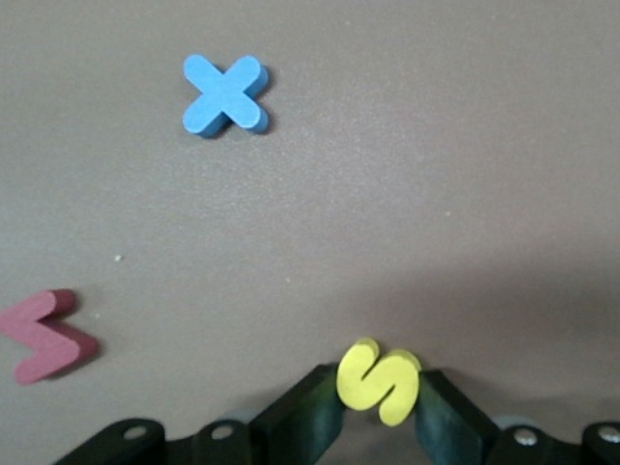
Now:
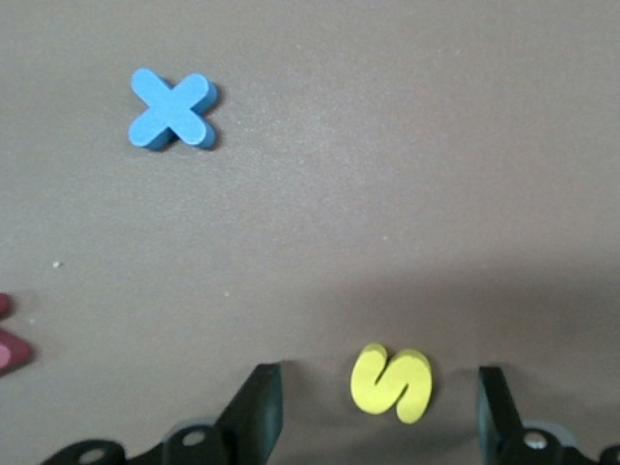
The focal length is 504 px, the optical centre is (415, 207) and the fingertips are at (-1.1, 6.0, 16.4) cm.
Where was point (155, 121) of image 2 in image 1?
[208, 106]
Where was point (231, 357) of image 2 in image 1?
[296, 345]
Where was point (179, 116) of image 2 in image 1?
[232, 100]
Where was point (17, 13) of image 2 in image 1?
[69, 11]
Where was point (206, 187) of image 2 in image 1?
[262, 172]
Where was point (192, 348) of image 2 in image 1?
[256, 337]
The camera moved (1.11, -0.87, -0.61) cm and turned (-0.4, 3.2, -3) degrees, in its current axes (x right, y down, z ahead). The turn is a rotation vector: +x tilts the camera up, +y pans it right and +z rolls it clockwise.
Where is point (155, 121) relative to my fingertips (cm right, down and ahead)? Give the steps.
In image 1: (208, 106)
Lens distortion: small
Corrected for the turn = (208, 106) rotated by (0.4, -3.2, 3) degrees = (180, 88)
Parallax in y = 88 - 121 = -33 px
Pixels from centre = 88 - 207 = -119 px
Depth = (focal length * move down - pixels from centre * move ahead) / parallax = (504 * (-0.87) - (-119) * (-0.61)) / (-33) = (-438.48 - 72.59) / (-33) = -511.07 / (-33) = 15.5 cm
Right of the camera = (x - centre x) * depth / focal length = (155 - 415) * 15.5 / 504 = -8.0 cm
Down from the camera = (y - centre y) * depth / focal length = (121 - 207) * 15.5 / 504 = -2.6 cm
From the fingertips = (right, down, depth) - fingertips = (-8.0, -2.6, 15.5) - (-1.1, 6.0, 16.4) = (-6.9, -8.6, -0.9) cm
Between the fingers? no
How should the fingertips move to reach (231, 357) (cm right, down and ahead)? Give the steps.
In image 1: (296, 345)
Lens distortion: small
Corrected for the turn = (296, 345) rotated by (0.4, -3.2, 3) degrees = (259, 336)
Parallax in x = 259 - 231 = 28 px
Pixels from centre = 259 - 415 = -156 px
Depth = (focal length * move right - pixels from centre * move ahead) / parallax = (504 * 1.11 - (-156) * (-0.61)) / 28 = (559.44 - 95.16) / 28 = 464.28 / 28 = 16.6 cm
Right of the camera = (x - centre x) * depth / focal length = (231 - 415) * 16.6 / 504 = -6.1 cm
Down from the camera = (y - centre y) * depth / focal length = (357 - 207) * 16.6 / 504 = 4.9 cm
From the fingertips = (right, down, depth) - fingertips = (-6.1, 4.9, 16.6) - (-1.1, 6.0, 16.4) = (-5.0, -1.1, 0.2) cm
Between the fingers? no
